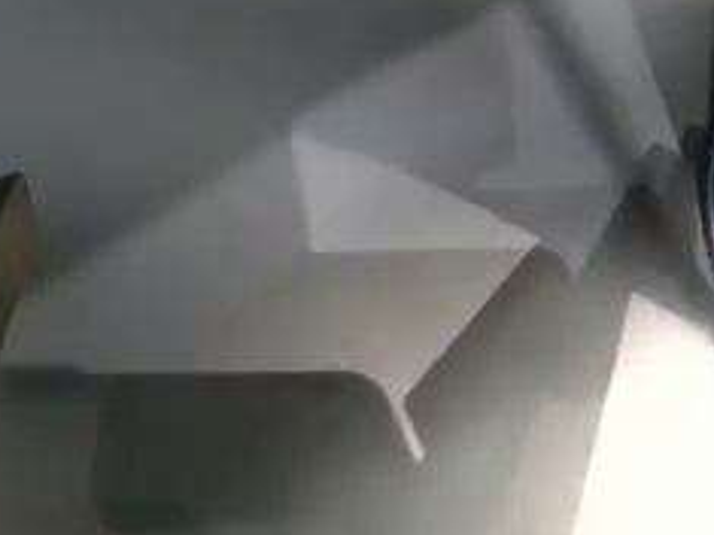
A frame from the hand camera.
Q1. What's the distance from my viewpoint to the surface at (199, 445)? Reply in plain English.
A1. The image puts the surface at (199, 445) at a depth of 14.4 cm.

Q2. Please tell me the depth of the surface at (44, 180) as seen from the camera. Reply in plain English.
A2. The estimated depth of the surface at (44, 180) from the camera is 14.3 cm.

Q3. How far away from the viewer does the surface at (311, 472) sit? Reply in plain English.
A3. The surface at (311, 472) sits 14.8 cm from the camera.

